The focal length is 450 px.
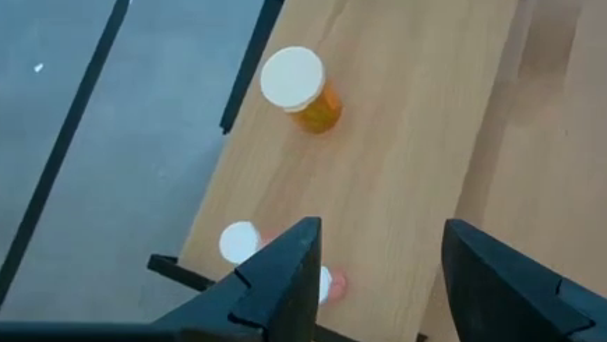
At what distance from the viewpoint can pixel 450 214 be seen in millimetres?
317

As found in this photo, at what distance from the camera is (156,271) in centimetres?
34.3

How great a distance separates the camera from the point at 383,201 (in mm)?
334

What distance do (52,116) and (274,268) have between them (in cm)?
183.6

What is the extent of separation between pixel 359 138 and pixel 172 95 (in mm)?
1304

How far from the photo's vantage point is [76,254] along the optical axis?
4.862 feet

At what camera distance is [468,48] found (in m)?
0.347

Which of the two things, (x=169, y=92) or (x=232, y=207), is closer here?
(x=232, y=207)

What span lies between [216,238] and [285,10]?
0.677ft

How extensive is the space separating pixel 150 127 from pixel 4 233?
1.990 feet

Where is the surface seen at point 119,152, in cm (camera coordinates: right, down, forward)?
(-60.4, -6.1, 154.2)

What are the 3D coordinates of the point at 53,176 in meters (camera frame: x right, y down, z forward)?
(-0.843, 0.018, 1.599)

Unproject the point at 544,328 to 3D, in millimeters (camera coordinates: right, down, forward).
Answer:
(33, 22, 60)

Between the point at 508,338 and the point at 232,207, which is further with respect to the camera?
the point at 232,207

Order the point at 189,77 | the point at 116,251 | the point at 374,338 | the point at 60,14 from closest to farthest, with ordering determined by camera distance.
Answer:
the point at 374,338 → the point at 116,251 → the point at 189,77 → the point at 60,14

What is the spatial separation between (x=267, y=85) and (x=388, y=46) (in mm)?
117

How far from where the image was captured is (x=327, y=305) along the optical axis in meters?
0.324

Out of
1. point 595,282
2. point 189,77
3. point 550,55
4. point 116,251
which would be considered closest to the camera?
point 595,282

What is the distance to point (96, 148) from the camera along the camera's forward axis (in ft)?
5.168

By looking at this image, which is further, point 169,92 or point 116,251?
point 169,92

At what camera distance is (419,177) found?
1.086 feet

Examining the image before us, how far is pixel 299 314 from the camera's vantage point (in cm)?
7.5

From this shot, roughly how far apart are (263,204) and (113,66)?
1.501m
